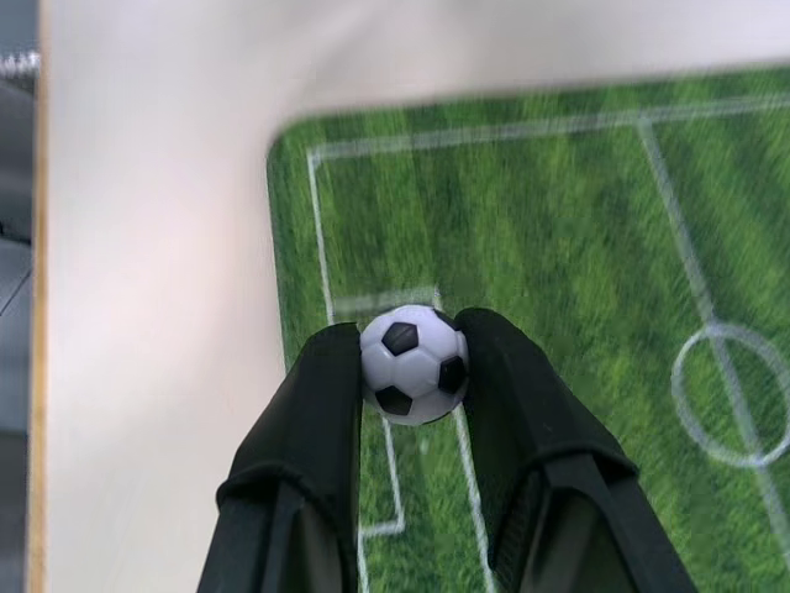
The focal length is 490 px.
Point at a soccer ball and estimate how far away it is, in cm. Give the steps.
Location: (414, 365)
Opposite edges: (414, 304), (414, 425)
Apparent span = 425 - 304 = 121 px
True span ≈ 2.2 cm
Depth = focal length * true span / apparent span = 490 * 2.2 / 121 = 8.9 cm
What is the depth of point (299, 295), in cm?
14.7
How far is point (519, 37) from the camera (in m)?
0.181
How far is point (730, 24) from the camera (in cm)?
18.2
